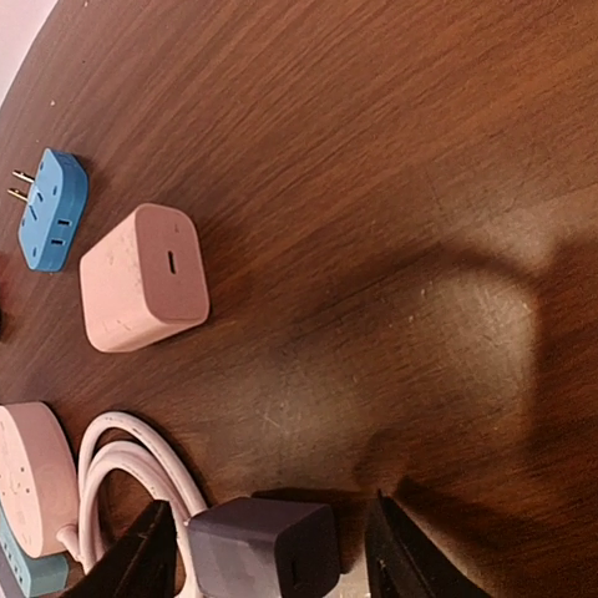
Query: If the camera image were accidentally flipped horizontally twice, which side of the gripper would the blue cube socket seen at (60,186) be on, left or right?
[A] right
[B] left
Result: [B] left
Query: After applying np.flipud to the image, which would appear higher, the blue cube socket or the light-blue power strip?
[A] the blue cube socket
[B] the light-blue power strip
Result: [B] the light-blue power strip
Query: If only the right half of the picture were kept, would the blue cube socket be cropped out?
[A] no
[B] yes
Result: [B] yes
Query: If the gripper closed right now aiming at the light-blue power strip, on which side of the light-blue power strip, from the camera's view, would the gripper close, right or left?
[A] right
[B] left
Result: [A] right
